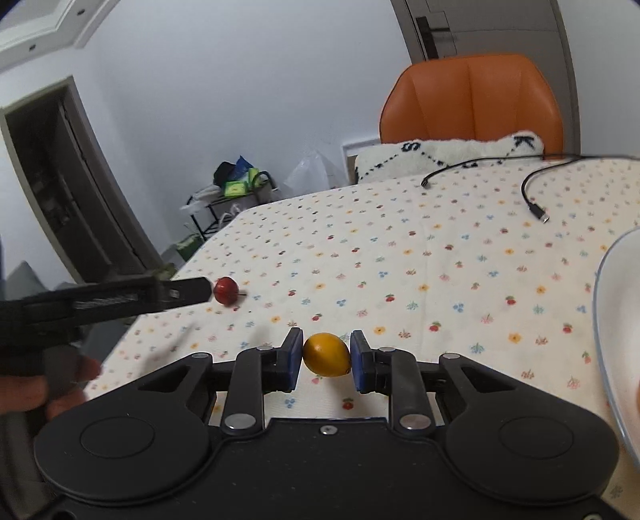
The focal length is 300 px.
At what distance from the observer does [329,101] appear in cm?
143.6

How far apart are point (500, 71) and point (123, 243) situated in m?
3.020

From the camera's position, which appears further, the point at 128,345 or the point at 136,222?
the point at 136,222

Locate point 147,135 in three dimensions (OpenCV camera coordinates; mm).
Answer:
(-1391, -992, 1837)

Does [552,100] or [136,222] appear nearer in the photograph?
[552,100]

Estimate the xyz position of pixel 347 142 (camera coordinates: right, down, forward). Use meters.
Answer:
(0.105, -0.675, 1.556)

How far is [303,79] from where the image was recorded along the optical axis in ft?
4.552

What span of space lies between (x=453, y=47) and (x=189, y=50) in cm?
153.0

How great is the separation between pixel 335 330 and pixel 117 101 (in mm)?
2639

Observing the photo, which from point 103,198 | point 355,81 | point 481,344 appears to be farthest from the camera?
point 103,198

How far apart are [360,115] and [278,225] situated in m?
1.301

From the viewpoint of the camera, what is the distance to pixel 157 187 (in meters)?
2.129

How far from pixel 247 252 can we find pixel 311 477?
1.089ft

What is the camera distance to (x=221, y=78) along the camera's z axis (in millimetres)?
1467

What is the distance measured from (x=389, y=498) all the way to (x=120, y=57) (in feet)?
8.716

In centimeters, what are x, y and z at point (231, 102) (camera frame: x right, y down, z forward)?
(-59.2, -98.6, 155.9)

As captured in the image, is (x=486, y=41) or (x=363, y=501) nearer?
(x=363, y=501)

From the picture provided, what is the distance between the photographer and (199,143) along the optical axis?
1.789 m

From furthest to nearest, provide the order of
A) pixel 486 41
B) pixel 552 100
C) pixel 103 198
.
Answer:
pixel 103 198 → pixel 486 41 → pixel 552 100

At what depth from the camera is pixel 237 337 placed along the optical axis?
23.4 cm

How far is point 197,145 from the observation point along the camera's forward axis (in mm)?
1807

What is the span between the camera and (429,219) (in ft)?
0.930

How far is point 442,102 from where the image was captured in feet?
2.096
